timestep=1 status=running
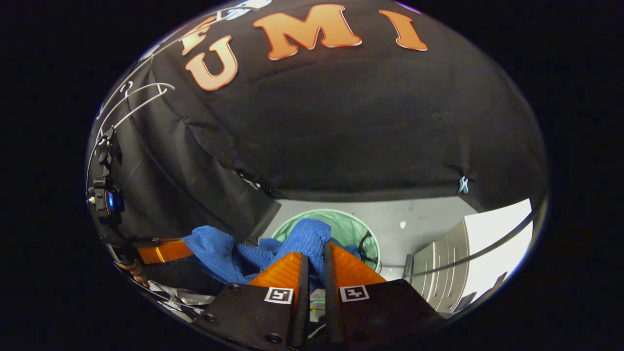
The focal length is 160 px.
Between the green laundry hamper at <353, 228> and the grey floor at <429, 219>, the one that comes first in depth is the green laundry hamper.
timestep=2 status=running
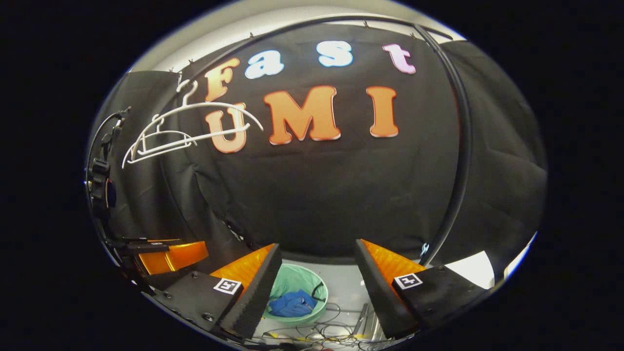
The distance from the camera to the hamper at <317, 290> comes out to 0.587m.
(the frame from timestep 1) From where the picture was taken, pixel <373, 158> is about 0.773m away.
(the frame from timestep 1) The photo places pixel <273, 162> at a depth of 0.904m.
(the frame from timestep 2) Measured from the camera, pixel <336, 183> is 0.826m away.
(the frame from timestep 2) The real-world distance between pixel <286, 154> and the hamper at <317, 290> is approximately 0.817m.
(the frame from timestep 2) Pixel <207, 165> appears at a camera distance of 0.955m.
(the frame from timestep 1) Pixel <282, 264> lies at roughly 0.099m from the camera.
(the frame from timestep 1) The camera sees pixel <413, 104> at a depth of 0.477m.
